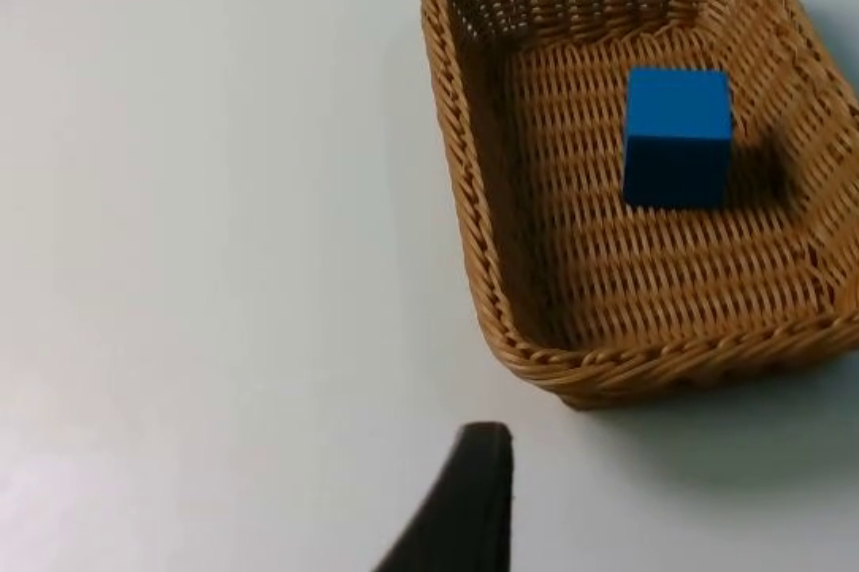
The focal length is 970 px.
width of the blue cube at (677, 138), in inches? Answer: Probably around 2 in.
